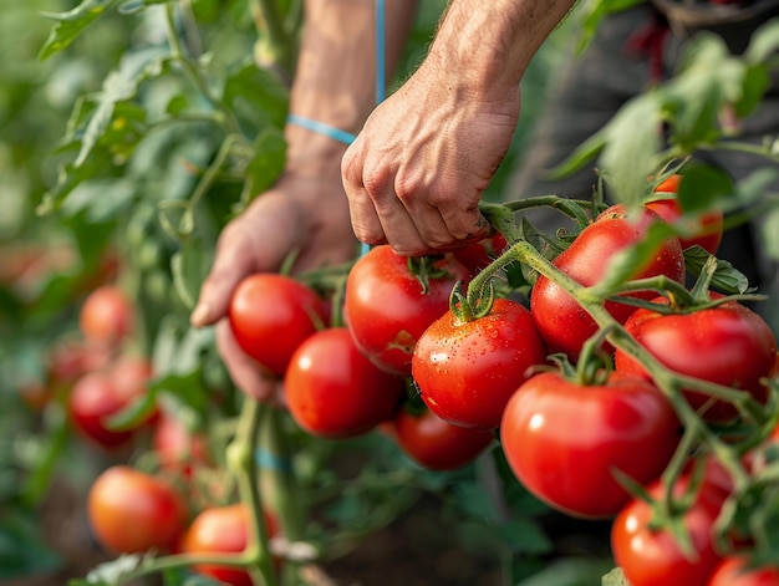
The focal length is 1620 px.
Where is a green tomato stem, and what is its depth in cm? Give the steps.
Position in the image: (650, 365)
Edges: (515, 243), (747, 477)
Span in pixels = √((747 − 515)² + (477 − 243)²) = 330 px
True span ≈ 15.0 cm
Depth = focal length × true span / span in pixels = 1620 × 15.0 / 330 = 73.6 cm
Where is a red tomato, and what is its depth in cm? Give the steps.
Position in the image: (586, 439)
Edges: (502, 444), (678, 433)
Span in pixels = √((678 − 502)² + (444 − 433)²) = 176 px
True span ≈ 8.2 cm
Depth = focal length × true span / span in pixels = 1620 × 8.2 / 176 = 75.5 cm
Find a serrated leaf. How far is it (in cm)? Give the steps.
Position in the image: (118, 95)
Edges: (74, 164), (154, 49)
Span in pixels = √((154 − 74)² + (164 − 49)²) = 140 px
True span ≈ 9.0 cm
Depth = focal length × true span / span in pixels = 1620 × 9.0 / 140 = 104.1 cm
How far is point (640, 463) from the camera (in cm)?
74.6
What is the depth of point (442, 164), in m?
0.853
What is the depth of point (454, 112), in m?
0.847
